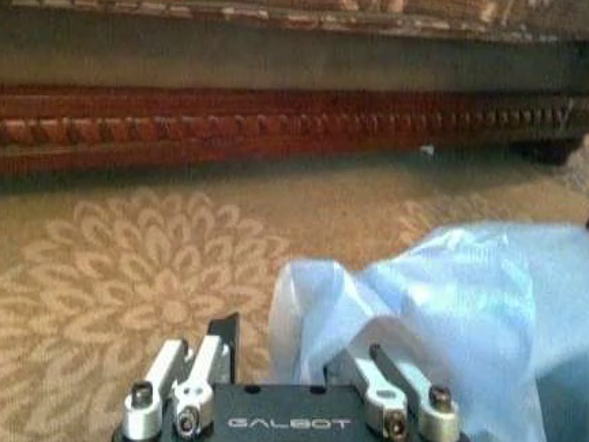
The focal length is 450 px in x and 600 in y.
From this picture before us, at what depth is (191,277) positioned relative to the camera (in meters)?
0.606

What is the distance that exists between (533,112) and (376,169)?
1.259 feet

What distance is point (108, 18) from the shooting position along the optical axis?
0.519m

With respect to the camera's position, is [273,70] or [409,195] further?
[409,195]

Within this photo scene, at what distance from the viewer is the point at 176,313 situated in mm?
560

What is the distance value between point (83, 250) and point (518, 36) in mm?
737

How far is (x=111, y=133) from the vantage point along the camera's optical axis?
573mm

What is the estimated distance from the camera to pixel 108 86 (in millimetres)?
559

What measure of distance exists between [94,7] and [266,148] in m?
0.313

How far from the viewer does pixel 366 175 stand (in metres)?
0.920

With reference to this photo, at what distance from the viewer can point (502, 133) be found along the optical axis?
3.311ft

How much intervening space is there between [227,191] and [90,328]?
0.997ft

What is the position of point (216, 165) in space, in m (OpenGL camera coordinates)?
(-0.144, 0.076, -0.800)

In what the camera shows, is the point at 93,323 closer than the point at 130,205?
Yes

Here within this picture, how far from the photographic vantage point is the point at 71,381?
0.462 meters

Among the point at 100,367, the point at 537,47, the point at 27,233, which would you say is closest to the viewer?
the point at 100,367

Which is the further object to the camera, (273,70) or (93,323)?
(273,70)

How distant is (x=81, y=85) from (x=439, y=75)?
2.079 feet

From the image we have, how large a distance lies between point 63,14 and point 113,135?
13.1cm

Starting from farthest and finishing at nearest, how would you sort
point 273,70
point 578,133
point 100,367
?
point 578,133 → point 273,70 → point 100,367

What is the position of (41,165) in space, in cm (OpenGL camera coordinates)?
(-32.9, 5.4, -54.7)

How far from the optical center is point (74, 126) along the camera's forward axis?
0.546 m

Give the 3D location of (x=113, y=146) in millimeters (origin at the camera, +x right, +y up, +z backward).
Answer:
(-247, 76, -583)
